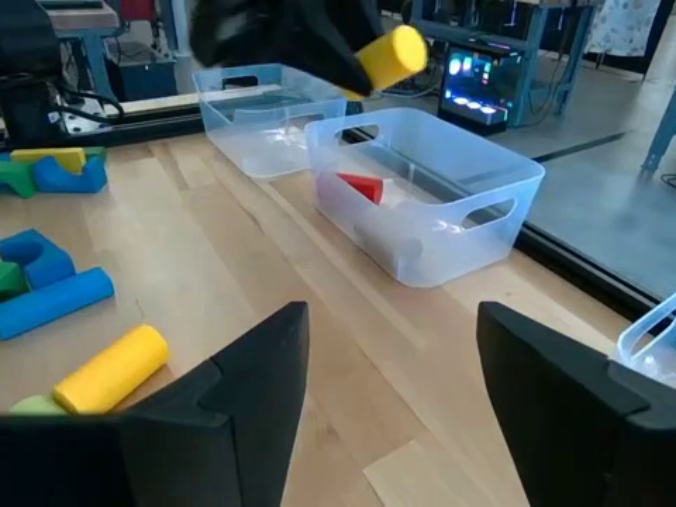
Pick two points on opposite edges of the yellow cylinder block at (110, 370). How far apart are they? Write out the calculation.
Real size ≈ 2.9 cm
Edge pixels: (98, 355), (128, 394)
Size in pixels = √((128 - 98)² + (394 - 355)²) = 49 px
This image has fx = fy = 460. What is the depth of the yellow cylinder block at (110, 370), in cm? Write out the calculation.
Depth = focal length × real size / size in pixels = 460 × 2.9 / 49 = 27.2 cm
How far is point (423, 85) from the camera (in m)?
3.835
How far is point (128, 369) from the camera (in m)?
0.270
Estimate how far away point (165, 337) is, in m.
0.319
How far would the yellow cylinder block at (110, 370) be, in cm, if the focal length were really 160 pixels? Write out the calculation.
Depth = focal length × real size / size in pixels = 160 × 2.9 / 49 = 9.5 cm
